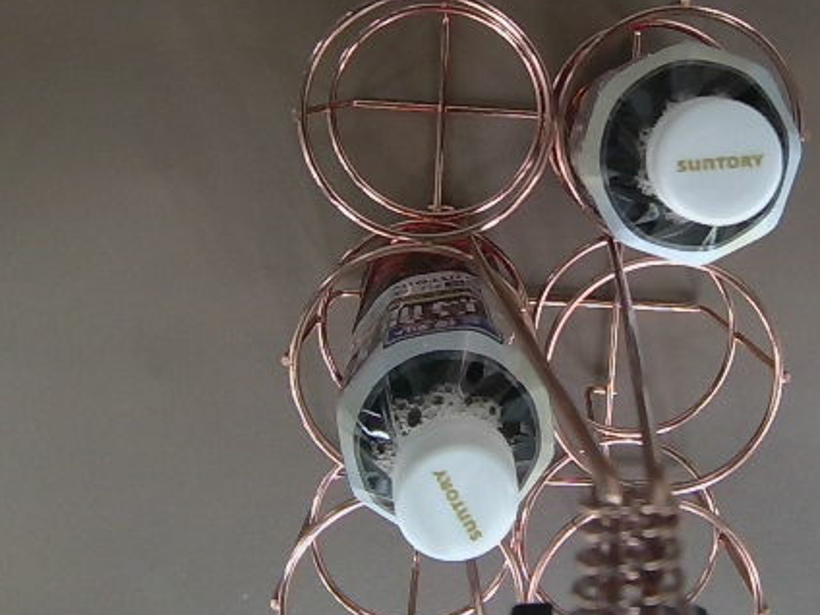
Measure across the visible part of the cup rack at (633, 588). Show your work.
Actual size ≈ 22.6 cm
Edges: (307, 308), (774, 333)
Size in the image = √((774 − 307)² + (333 − 308)²) = 468 px
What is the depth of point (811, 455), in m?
0.45
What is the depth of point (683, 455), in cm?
44.5
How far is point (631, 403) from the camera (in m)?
0.44
